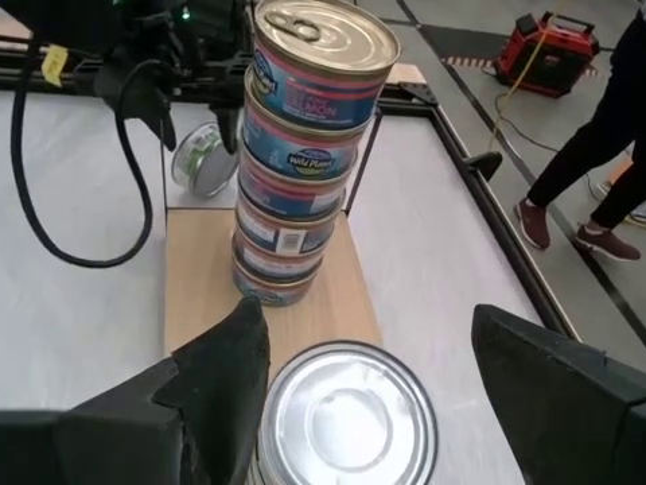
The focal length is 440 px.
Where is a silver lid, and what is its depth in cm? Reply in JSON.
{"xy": [327, 33], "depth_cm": 25.6}
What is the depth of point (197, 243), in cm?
44.2
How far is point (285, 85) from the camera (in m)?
0.248
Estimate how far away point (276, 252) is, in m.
0.354
